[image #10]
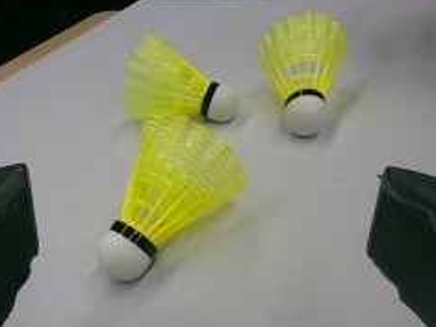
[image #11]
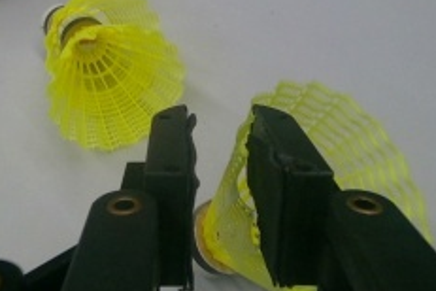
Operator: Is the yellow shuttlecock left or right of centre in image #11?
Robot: left
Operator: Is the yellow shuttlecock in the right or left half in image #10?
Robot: right
